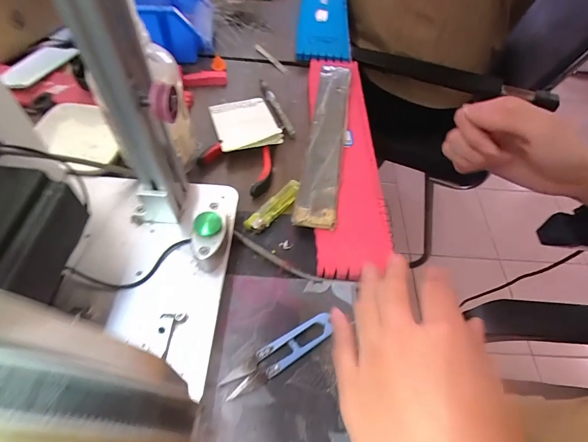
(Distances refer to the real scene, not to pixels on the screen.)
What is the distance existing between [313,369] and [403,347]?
130mm

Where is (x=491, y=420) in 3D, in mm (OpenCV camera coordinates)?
(84, 85, 148)

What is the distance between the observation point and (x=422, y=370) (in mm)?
164

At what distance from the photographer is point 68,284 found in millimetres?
282

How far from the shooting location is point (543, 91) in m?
0.593

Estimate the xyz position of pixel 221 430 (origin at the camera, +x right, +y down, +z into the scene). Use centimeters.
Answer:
(-5.4, 15.4, 25.6)

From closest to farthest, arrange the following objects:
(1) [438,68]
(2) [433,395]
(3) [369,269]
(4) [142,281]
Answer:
(2) [433,395], (4) [142,281], (3) [369,269], (1) [438,68]

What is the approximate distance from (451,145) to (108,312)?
1.106ft

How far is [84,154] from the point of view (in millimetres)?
376

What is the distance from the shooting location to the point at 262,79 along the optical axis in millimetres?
485

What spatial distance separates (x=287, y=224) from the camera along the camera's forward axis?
359 mm

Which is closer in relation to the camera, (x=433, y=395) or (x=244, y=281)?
(x=433, y=395)

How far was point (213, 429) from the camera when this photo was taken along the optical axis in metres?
0.256

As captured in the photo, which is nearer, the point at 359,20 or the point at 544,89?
the point at 544,89

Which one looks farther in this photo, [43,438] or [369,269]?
[369,269]

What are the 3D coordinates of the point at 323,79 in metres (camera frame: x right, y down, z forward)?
(0.040, -0.196, 0.480)

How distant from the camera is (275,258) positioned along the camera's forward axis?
0.334 metres

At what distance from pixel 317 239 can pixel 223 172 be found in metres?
0.140

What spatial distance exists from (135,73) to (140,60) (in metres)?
0.011

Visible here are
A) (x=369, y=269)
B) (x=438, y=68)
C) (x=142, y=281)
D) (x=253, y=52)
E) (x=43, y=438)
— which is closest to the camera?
(x=43, y=438)

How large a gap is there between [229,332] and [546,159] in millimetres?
301

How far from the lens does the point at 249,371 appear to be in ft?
0.906

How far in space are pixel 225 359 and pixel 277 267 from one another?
9.3 centimetres
